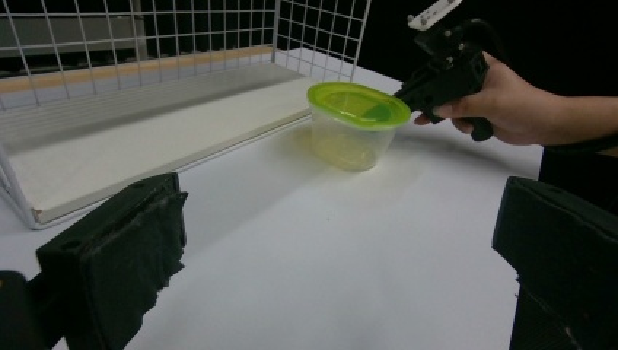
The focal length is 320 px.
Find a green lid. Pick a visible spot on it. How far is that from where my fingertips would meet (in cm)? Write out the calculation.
Where the fingertips would meet: at (336, 196), depth ~ 11.4 cm
Green lid: at (354, 104), depth ~ 36.6 cm
Forward = object depth - fingertip depth = 36.6 - 11.4 = 25.2 cm
Right of the fingertips ~ 4.3 cm
Down from the fingertips ~ -9.0 cm
Distance = sqrt(forward**2 + right**2 + down**2) = sqrt(25.2**2 + 4.3**2 + (-9.0)**2) = 27.1 cm
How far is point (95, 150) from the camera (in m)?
0.26
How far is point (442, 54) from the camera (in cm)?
33.2
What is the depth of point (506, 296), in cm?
22.3
